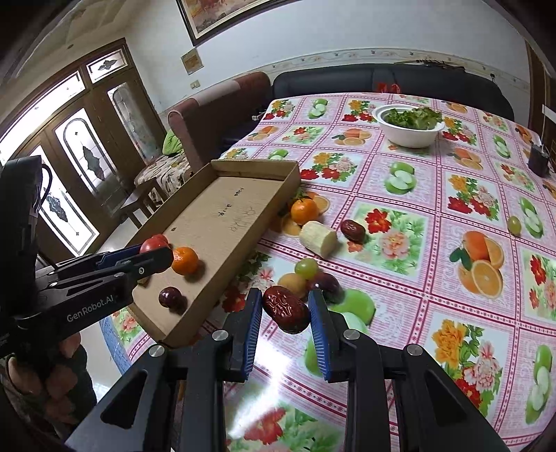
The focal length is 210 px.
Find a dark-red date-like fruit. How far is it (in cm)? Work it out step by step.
Location: (286, 309)
Edge pixels: (265, 290), (305, 328)
Span in pixels = √((305 − 265)² + (328 − 290)²) = 55 px
Real span ≈ 3.0 cm
Depth = focal length × real span / span in pixels = 210 × 3.0 / 55 = 11.5 cm
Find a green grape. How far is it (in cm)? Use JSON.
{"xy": [308, 267], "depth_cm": 20.5}
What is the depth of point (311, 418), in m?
0.122
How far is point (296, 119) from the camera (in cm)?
51.1
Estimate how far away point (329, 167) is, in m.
0.344
